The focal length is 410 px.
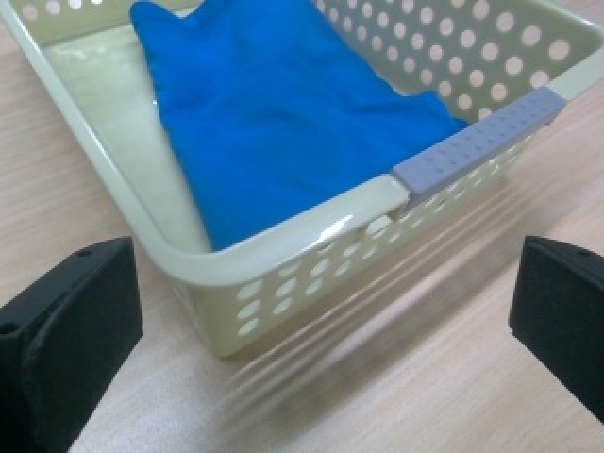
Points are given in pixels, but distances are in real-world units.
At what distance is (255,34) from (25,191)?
6.31 inches

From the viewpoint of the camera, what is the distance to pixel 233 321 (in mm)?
135

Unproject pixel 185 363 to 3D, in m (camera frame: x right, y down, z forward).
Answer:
(-0.046, 0.054, 0.161)

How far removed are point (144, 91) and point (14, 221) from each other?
0.371 feet

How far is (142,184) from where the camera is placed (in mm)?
211

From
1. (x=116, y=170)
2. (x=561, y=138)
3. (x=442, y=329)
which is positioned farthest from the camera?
(x=561, y=138)

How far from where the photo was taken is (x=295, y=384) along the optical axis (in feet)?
0.53

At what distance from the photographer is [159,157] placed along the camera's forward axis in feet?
0.73

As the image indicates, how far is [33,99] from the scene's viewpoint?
0.25m

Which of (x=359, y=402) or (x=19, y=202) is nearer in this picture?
(x=359, y=402)

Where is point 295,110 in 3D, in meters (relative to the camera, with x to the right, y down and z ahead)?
(-0.004, -0.062, 0.220)

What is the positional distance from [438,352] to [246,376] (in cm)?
8.1

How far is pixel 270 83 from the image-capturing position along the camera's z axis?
229 millimetres

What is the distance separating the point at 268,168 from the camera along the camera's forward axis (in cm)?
20.2

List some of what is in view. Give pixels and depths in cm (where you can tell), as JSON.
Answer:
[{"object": "folded blue cloth", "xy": [299, 123], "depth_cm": 21.5}, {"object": "grey handle strip", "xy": [478, 146], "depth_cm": 12.6}, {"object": "pale yellow perforated basket", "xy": [308, 255]}]

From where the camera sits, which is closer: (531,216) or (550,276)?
(550,276)

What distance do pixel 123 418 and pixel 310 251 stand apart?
0.340ft

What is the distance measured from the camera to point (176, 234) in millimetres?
195
